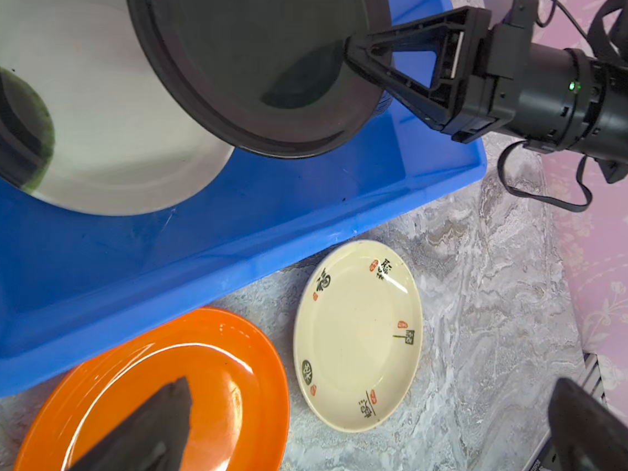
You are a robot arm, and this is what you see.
Is the gripper going to be short of the cream plate seen at column 357, row 334 even after moving 400 mm in the direction it points? Write 1 for yes and 0 for no.
=> 0
Estimate how far the cream plate seen at column 357, row 334 sits to the left or right of the gripper tips. Measure in mm.
=> 8 left
